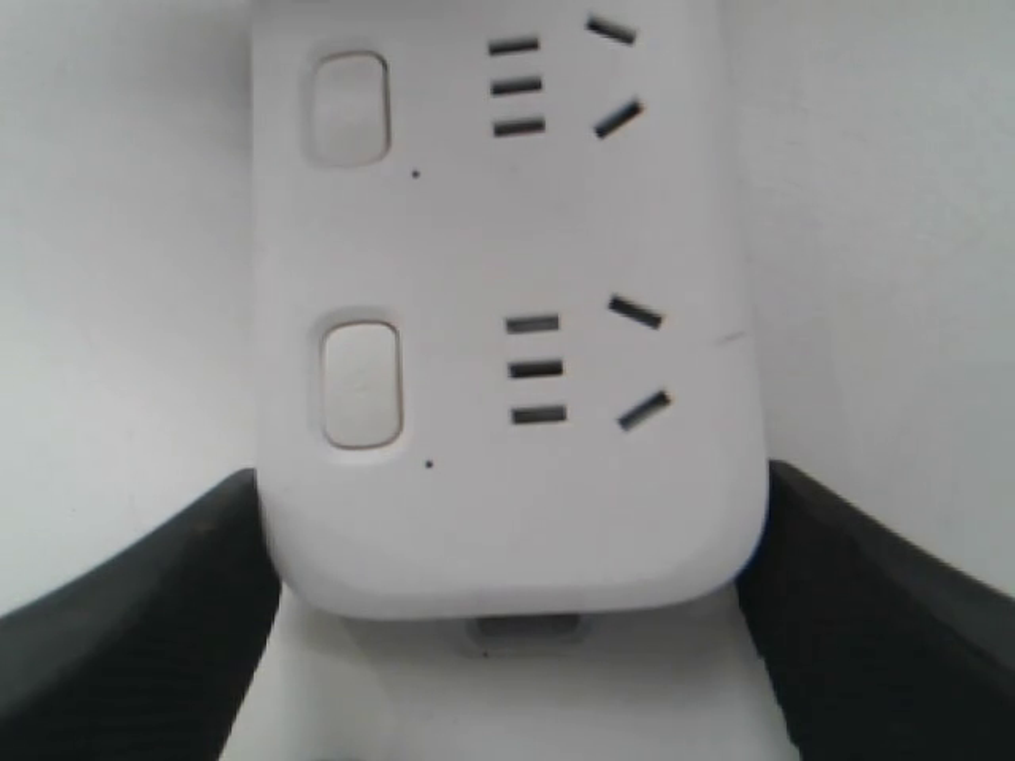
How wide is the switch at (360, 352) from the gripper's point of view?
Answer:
The true width of the switch at (360, 352) is 0.01 metres.
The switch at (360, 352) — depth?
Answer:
The switch at (360, 352) is at a depth of 0.11 metres.
